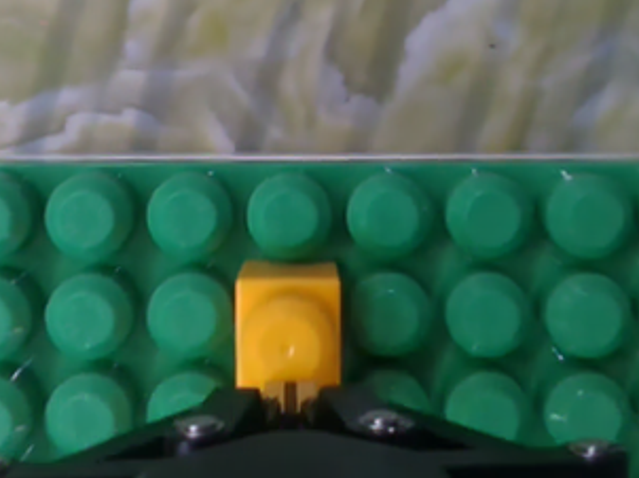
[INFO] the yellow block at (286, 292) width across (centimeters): 3.0
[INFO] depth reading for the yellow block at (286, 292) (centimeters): 27.9
